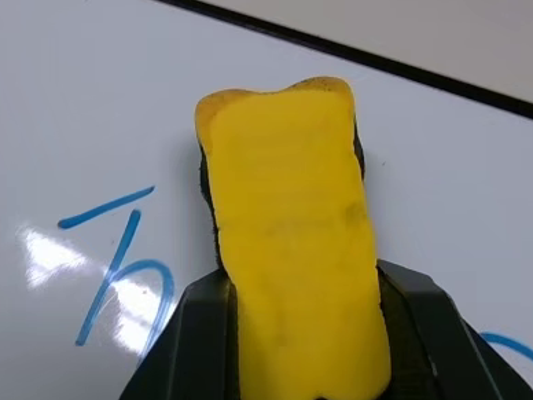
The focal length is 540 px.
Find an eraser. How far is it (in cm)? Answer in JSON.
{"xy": [291, 270], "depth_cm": 9.4}
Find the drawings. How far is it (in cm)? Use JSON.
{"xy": [113, 270], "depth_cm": 12.2}
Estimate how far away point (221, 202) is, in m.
0.10
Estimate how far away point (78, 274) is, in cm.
12.2
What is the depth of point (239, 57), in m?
0.14
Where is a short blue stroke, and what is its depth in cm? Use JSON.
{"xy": [525, 352], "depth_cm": 10.6}
